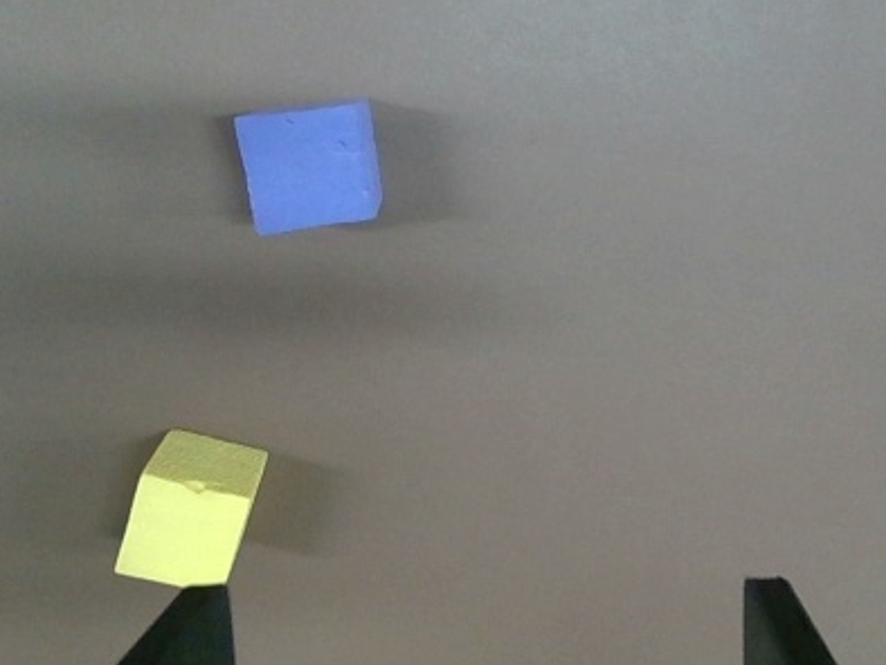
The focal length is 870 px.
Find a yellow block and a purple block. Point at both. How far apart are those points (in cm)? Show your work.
Yellow block: pixel (199, 481), depth ≈ 47.2 cm
Purple block: pixel (309, 160), depth ≈ 42.7 cm
Difference across the image ≈ 18.4 cm
Depth difference = 47.2 − 42.7 = 4.5 cm
Distance = √(difference across the image² + depth difference²) = √(18.4² + 4.5²) = 18.9 cm
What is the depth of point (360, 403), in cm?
52.4
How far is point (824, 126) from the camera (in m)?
0.513
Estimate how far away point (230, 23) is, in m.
0.461
